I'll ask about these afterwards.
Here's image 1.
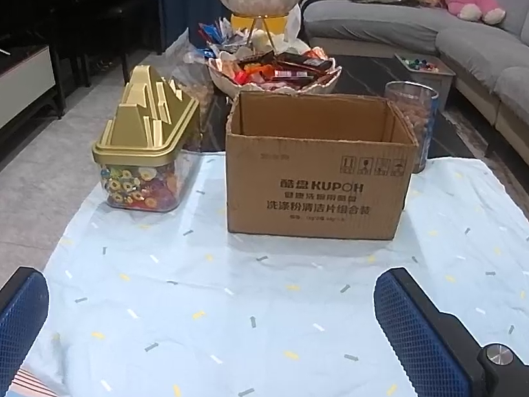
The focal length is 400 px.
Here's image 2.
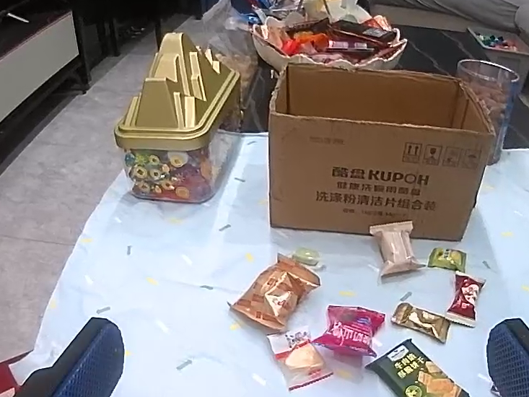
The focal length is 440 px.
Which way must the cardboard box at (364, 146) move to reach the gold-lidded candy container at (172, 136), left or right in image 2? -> Left.
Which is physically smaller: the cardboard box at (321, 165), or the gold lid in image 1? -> The gold lid.
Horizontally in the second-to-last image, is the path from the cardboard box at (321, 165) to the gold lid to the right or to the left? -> Left.
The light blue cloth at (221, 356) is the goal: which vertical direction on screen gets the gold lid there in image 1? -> Down.
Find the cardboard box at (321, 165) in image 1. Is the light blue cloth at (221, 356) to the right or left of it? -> Left.
